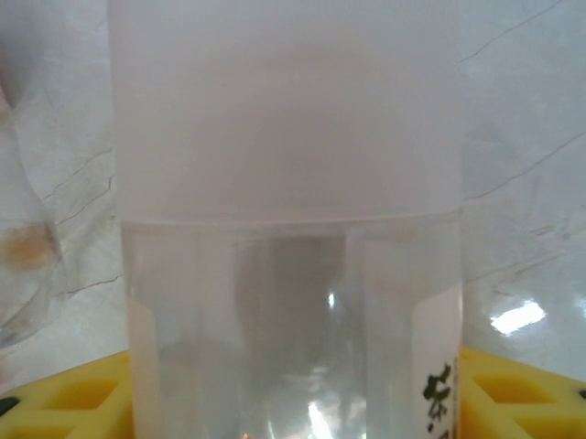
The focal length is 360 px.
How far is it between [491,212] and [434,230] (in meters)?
0.01

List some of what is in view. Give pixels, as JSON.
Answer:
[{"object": "clear bottle", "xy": [293, 302]}]

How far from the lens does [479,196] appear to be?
0.299ft

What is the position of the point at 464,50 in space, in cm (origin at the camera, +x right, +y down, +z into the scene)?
(4.4, -4.3, 8.9)

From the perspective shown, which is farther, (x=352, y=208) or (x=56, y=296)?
(x=56, y=296)

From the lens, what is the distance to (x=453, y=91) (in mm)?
91

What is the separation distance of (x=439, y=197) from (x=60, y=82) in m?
0.12

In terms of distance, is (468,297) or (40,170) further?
(40,170)

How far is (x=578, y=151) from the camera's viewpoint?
0.09 metres

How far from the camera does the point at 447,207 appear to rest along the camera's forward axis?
93 millimetres

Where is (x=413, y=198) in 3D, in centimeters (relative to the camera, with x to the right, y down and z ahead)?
(3.2, -0.6, 9.1)

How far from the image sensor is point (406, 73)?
0.300 ft

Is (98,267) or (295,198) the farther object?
(98,267)

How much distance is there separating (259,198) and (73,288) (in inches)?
3.06

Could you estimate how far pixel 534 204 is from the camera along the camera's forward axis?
0.291 ft

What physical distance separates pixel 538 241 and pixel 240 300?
0.08 meters

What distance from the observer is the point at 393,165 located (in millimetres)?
89

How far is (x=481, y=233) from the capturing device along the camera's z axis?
9.2 centimetres
